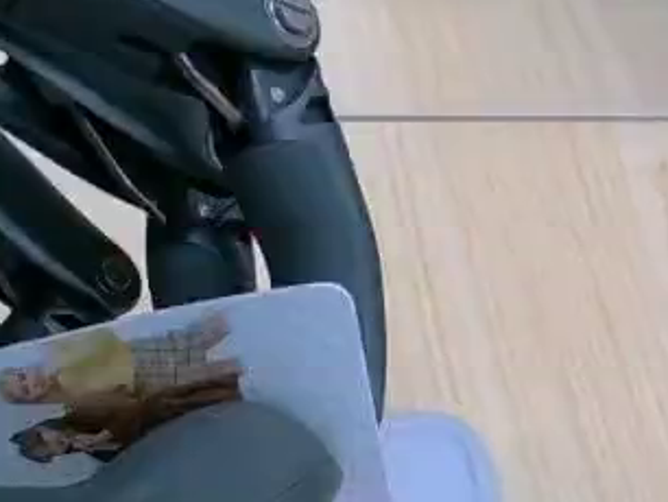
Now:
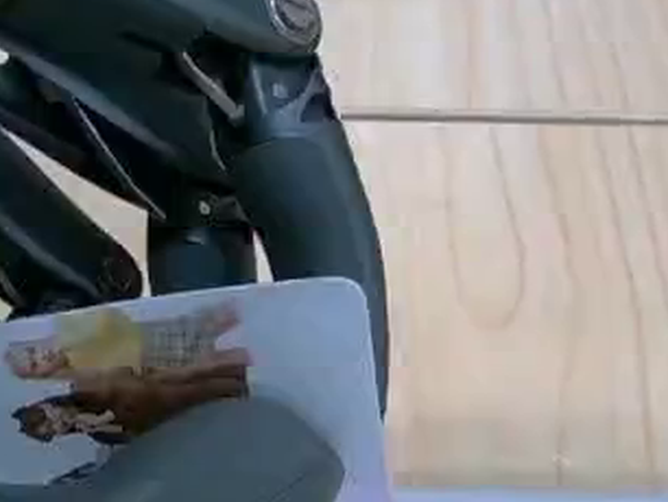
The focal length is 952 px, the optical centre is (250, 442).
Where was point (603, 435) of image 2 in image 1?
hidden
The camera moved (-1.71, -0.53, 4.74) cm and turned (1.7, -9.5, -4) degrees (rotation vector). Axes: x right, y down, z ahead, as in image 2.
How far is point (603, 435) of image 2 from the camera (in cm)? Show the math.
Match in image 1: hidden, so can't triangulate
Depth: about 20.7 cm
